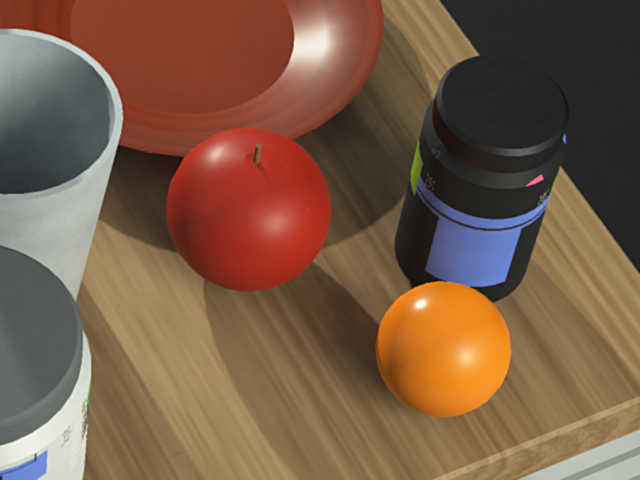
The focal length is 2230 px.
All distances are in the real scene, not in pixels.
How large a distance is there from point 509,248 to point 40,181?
0.203 metres

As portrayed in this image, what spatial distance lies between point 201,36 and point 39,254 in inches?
8.32

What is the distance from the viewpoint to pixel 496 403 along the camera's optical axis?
95.8 centimetres

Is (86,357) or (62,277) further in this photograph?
(62,277)

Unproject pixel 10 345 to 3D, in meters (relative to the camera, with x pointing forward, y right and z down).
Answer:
(0.761, -0.106, 0.036)

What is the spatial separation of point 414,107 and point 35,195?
26.2 cm

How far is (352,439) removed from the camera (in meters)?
0.937

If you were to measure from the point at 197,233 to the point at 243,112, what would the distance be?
11.2 centimetres

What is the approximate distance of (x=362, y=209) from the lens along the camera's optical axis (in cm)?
101.5

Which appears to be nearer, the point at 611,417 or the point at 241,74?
the point at 611,417

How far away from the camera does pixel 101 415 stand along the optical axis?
3.049ft

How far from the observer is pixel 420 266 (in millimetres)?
973

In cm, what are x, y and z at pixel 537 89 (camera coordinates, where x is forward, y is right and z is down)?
(92.6, 9.0, -6.3)

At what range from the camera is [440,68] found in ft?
3.528

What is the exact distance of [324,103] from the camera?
1.027 m

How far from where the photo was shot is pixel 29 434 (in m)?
0.755

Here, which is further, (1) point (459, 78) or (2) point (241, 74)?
(2) point (241, 74)
